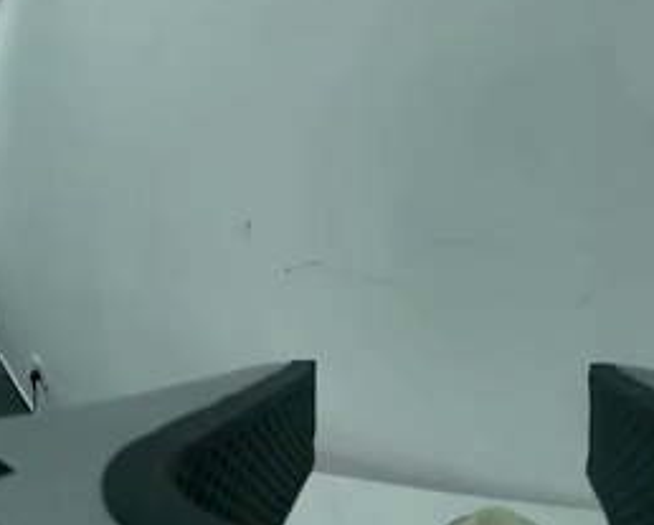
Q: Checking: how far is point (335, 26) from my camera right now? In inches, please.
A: 12 inches
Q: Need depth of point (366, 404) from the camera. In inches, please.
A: 14 inches
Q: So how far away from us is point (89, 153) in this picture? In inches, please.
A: 27 inches
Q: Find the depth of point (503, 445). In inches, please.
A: 11 inches
